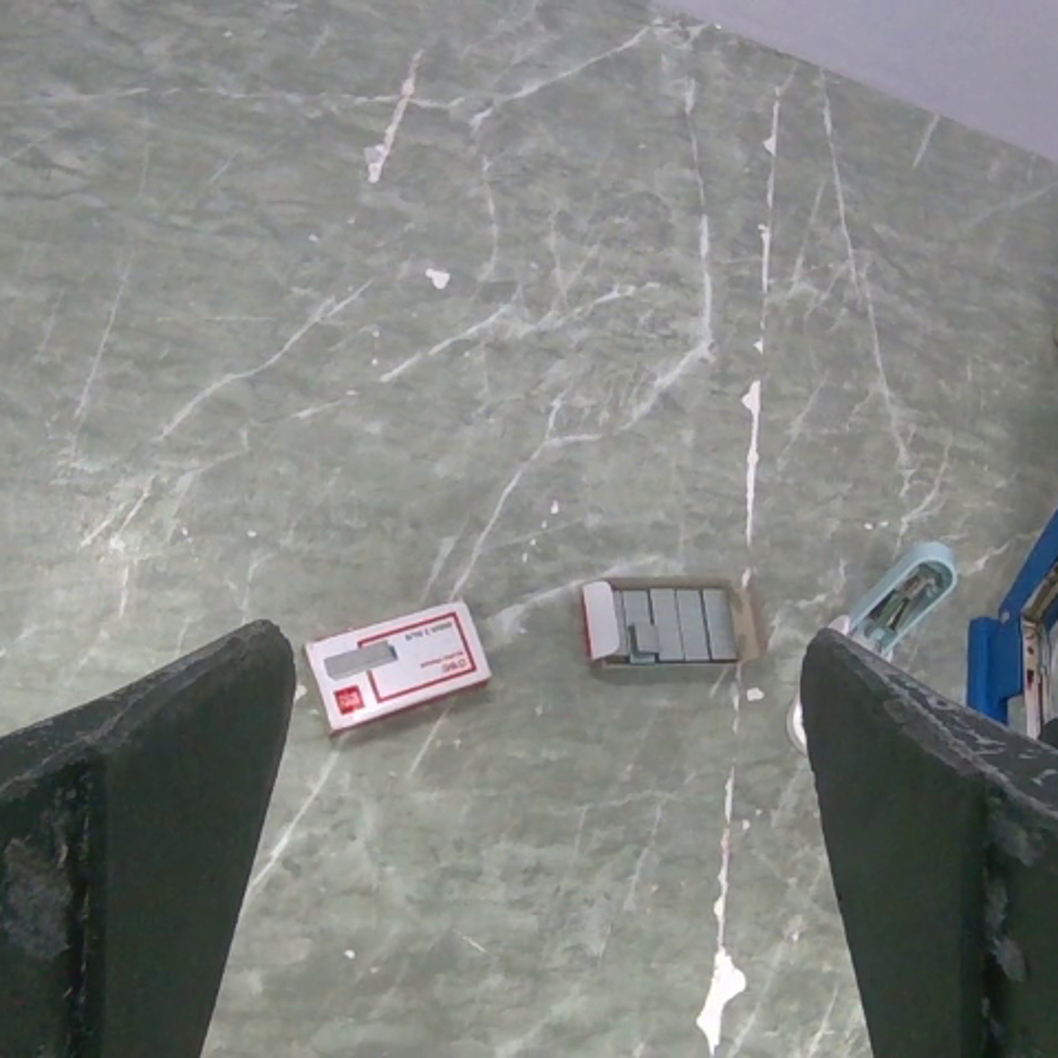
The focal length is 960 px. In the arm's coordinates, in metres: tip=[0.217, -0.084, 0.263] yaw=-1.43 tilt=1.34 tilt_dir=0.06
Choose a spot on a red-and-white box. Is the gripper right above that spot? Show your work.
Red-and-white box: pixel (400, 662)
Going straight down, the gripper lands at: (353, 845)
Offset right in the picture ≈ 0.009 m
Offset up in the picture ≈ 0.070 m
Picture right, in the arm's axes = (cos(yaw), sin(yaw)) = (cos(-1.43), sin(-1.43)) = (0.140, -0.990)
Picture up, in the arm's axes = (-sin(yaw), cos(yaw)) = (0.990, 0.140)
Move = offset right × picture right + offset up × picture up = 0.009 × (0.140, -0.990) + 0.070 × (0.990, 0.140) = (0.071, 0.001) m
Target = tip + move = (0.217, -0.084) + (0.071, 0.001) = (0.288, -0.083) m
Length of the move = √(0.071² + 0.001²) = 0.071 m
Lined up (within 0.02 m)? 0.071 ≥ 0.02, so no
